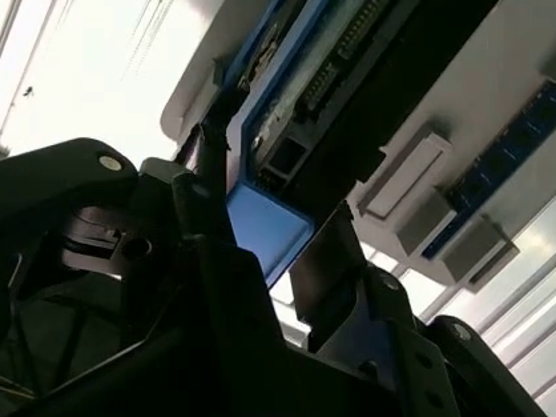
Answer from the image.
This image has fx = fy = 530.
The surface at (322, 309) and the surface at (153, 81) differ in depth, and the closer of them is the surface at (322, 309).
Seen from the camera, the surface at (466, 180) lies at a depth of 29.1 cm.
The distance between the camera and the surface at (69, 41) comes out to 25.2 cm.
distance from the surface at (69, 41) to the surface at (322, 309) is roughly 19.7 cm
From where the picture was taken, the surface at (547, 15) is about 25.8 cm away.
The surface at (150, 7) sits deeper in the scene than the surface at (125, 172), by 14.1 cm.
